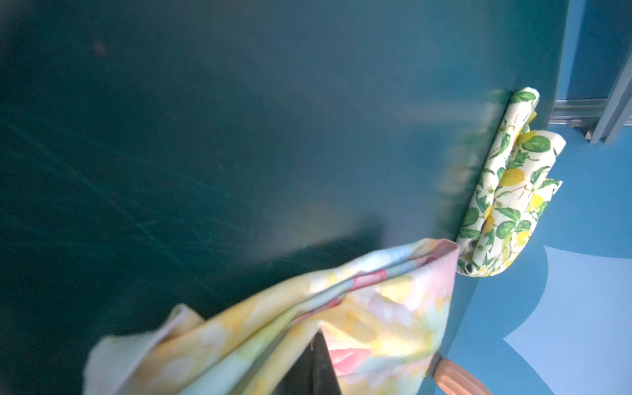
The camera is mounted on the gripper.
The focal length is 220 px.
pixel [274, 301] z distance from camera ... 8.0 centimeters
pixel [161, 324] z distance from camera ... 6.4 centimeters
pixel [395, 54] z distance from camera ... 9.6 centimeters
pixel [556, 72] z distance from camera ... 34.1 centimeters
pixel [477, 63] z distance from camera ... 15.2 centimeters
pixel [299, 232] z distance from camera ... 9.0 centimeters
